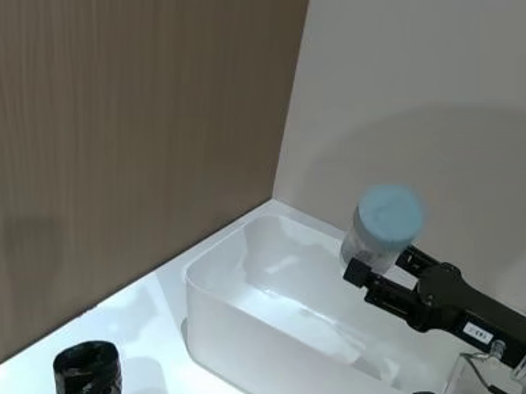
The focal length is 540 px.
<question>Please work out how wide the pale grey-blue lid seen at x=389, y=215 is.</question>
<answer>5.2 centimeters</answer>
